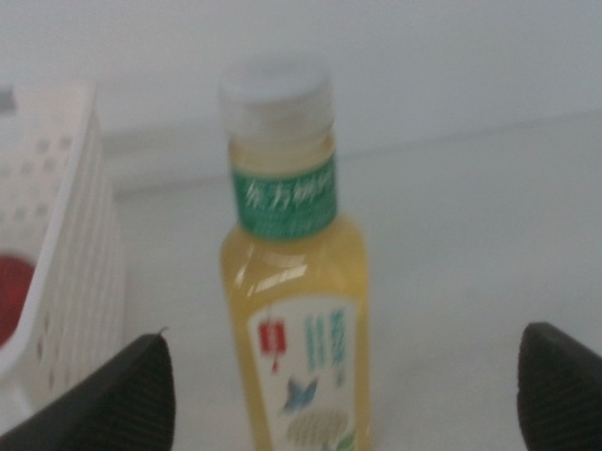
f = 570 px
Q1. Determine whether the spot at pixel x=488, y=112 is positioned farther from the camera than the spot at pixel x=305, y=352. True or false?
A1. true

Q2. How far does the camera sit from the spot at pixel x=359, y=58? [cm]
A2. roughly 52.5 centimetres

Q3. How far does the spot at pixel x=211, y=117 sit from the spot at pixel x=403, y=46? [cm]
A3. roughly 19.0 centimetres

